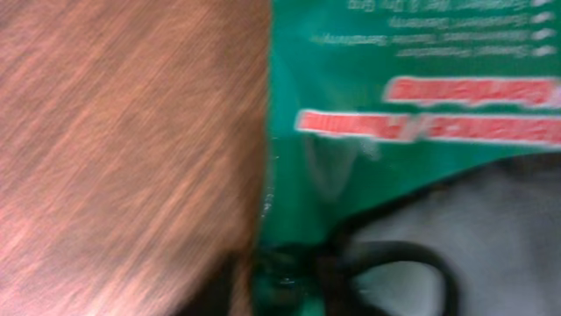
Operator: Less than 4 centimeters from the camera: is that where point (124,207) is? Answer yes or no.
Robot: no
Operator: ok so point (230,279) and point (431,202), which one is further away from the camera in this shot
Robot: It's point (431,202).
Operator: What's farther from the viewpoint: point (107,244) or point (532,17)?
Robot: The more distant is point (532,17).
Operator: Depth to point (415,212), please. Measure in cm. No need to be exact.
Robot: 13 centimeters.
Operator: Can you tell how far point (528,298) is from the camera (cm)? No need to be exact.
Robot: Somewhere near 12 centimeters.
Operator: How much is the distance from point (528,298) to point (431,202) (cm)? No need to be exact.
Robot: ~6 centimeters
